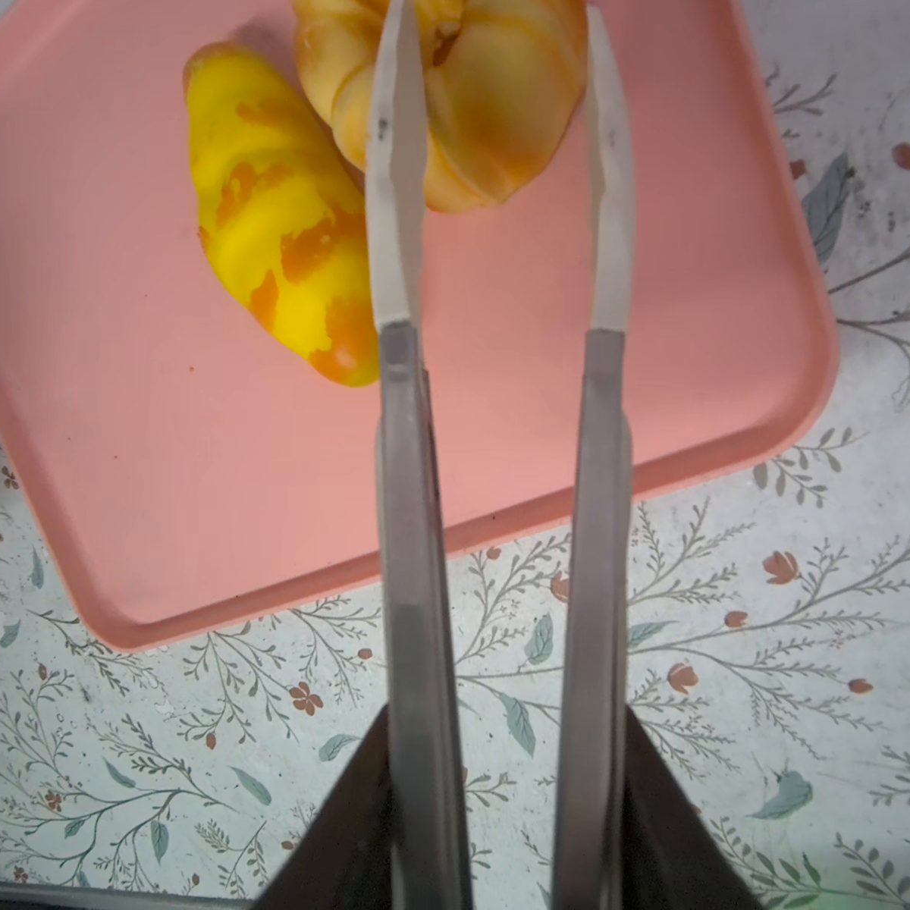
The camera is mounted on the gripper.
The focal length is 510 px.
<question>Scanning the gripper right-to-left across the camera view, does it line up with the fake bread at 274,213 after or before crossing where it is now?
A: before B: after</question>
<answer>B</answer>
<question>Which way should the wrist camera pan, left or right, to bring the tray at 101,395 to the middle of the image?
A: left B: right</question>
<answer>A</answer>
